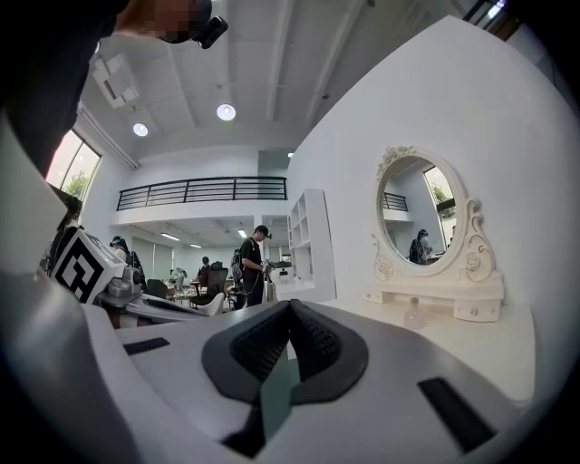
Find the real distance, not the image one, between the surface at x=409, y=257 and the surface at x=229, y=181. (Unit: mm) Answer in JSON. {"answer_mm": 4363}
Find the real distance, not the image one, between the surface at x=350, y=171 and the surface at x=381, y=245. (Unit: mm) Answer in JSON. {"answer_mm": 683}
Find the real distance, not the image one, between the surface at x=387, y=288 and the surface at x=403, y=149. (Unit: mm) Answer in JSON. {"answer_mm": 747}
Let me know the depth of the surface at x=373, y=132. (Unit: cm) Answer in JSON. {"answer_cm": 72.9}
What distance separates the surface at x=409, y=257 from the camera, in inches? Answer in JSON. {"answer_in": 23.6}
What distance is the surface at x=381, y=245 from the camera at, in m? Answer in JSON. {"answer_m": 0.748}
